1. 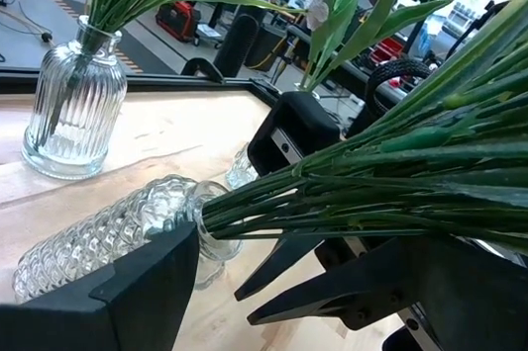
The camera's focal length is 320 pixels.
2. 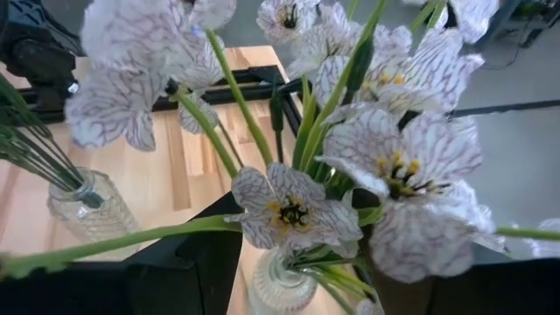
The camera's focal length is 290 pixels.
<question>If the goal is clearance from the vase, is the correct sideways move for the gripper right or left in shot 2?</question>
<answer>right</answer>
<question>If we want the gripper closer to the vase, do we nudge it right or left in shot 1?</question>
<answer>left</answer>
